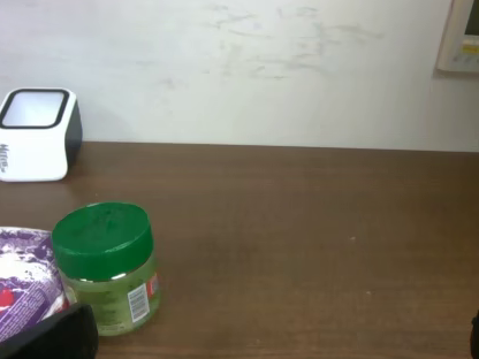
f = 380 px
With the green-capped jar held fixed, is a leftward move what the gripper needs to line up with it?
yes
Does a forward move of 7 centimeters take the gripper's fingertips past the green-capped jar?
no
